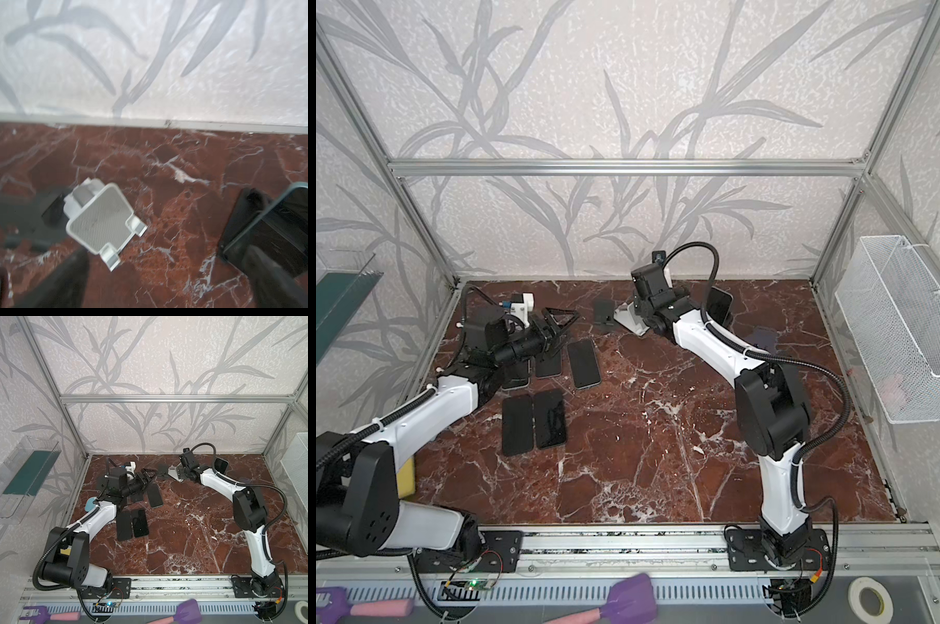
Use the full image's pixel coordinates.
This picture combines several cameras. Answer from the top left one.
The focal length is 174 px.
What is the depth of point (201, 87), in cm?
33.7
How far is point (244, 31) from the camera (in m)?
0.259
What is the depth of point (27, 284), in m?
0.228
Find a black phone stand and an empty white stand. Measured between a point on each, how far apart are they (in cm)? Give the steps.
Black phone stand: at (244, 210), depth ≈ 28.8 cm
Empty white stand: at (101, 221), depth ≈ 20.6 cm
Difference across the image ≈ 20.8 cm
Depth difference = 28.8 − 20.6 = 8.2 cm
Straight-line distance = √(difference across the image² + depth difference²) = √(20.8² + 8.2²) = 22.4 cm
